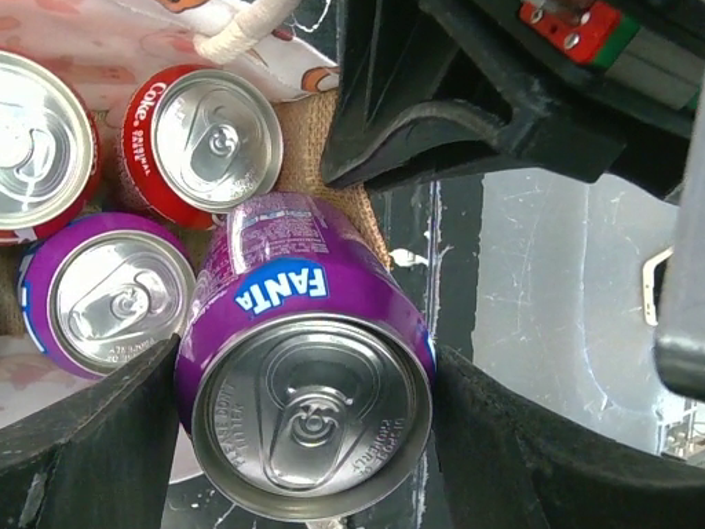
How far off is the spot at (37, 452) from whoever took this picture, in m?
about 0.068 metres
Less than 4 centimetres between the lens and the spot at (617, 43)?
no
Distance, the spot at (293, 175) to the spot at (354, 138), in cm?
about 4.9 centimetres
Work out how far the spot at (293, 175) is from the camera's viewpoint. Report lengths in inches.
about 8.4 inches
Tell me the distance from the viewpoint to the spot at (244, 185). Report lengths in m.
about 0.206 metres
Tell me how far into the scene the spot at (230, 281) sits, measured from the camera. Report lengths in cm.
about 12.1 centimetres
